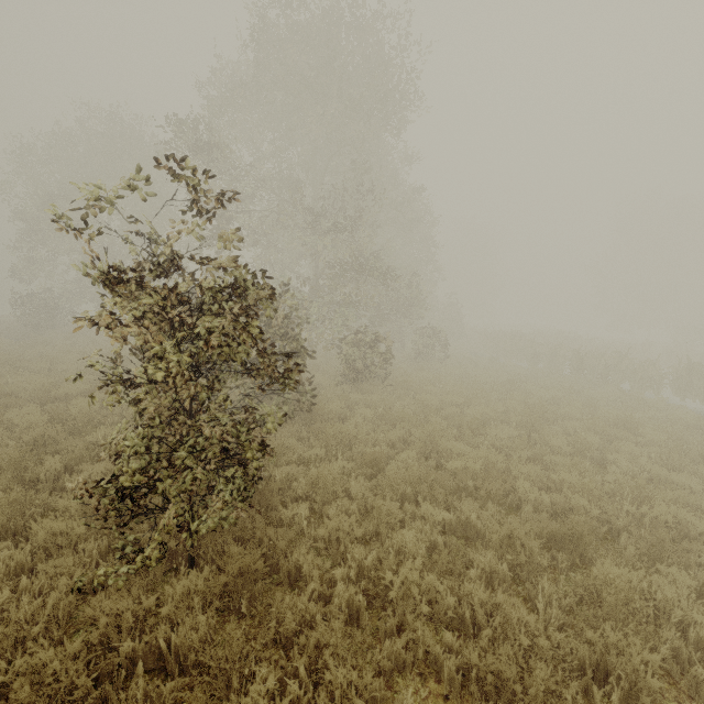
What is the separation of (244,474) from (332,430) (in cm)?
404

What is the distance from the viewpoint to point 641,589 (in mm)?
3777

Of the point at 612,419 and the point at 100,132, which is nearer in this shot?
the point at 612,419

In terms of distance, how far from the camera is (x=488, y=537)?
495cm

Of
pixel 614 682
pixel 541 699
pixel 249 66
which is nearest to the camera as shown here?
pixel 541 699

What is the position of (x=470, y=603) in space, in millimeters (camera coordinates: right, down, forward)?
(1313, 2791, 3908)

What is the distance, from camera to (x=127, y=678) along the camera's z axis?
315 cm

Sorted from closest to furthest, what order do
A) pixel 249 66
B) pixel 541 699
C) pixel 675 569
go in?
pixel 541 699, pixel 675 569, pixel 249 66

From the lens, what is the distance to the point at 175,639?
3205 mm

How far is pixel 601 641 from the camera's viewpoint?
3281 mm

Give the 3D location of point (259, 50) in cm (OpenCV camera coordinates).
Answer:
(-384, -1247, 1453)

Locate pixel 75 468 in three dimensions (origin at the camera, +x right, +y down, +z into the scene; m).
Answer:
(-5.01, 2.10, 6.38)

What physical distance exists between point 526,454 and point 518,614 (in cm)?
463

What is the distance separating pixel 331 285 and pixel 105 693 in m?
14.5

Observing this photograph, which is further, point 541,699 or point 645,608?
point 645,608

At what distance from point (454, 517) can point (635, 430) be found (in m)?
7.50

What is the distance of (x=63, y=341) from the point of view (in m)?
18.2

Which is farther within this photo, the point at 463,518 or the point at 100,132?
the point at 100,132

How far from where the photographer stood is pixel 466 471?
6.51 m
